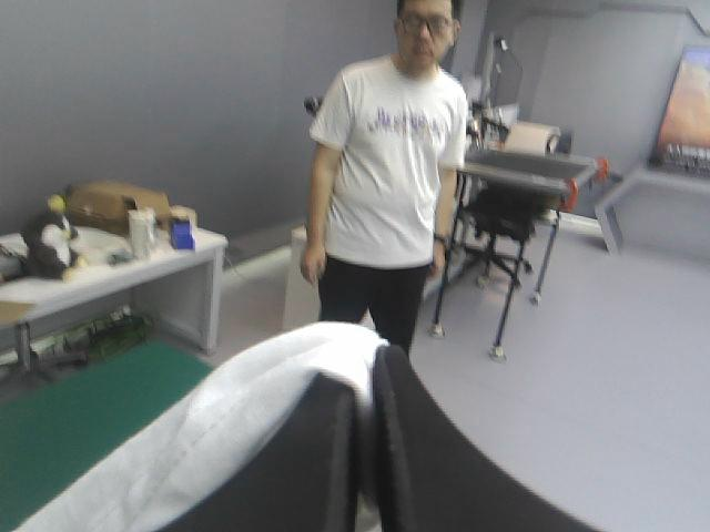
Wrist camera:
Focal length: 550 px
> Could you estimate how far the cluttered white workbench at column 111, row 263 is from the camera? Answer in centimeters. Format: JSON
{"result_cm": 191}
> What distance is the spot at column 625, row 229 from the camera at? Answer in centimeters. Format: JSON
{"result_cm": 452}
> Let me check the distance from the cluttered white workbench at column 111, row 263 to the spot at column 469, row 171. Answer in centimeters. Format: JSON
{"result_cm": 172}
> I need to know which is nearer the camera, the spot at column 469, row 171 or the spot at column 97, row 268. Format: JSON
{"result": "spot at column 97, row 268"}
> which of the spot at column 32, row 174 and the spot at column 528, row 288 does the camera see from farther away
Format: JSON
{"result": "spot at column 528, row 288"}
